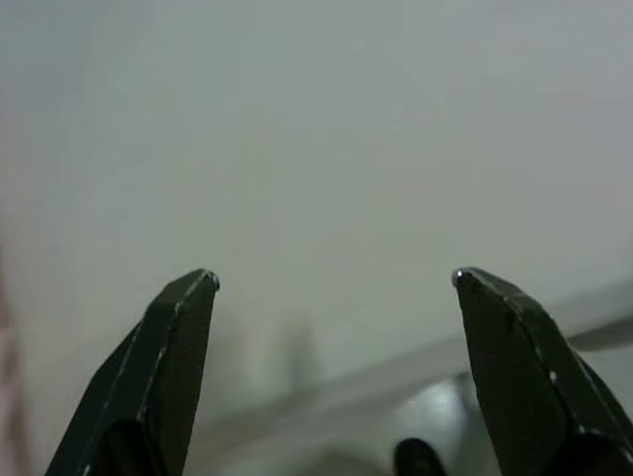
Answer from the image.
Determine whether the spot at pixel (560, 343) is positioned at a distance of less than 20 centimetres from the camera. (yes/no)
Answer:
yes
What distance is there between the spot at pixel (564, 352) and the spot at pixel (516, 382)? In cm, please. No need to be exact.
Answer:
around 1 centimetre
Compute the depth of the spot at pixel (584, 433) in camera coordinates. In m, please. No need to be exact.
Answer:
around 0.07 metres
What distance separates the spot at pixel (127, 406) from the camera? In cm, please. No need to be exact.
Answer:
around 7 centimetres
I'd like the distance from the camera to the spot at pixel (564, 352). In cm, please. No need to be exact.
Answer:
around 8 centimetres
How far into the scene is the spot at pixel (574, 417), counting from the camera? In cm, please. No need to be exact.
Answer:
around 7 centimetres
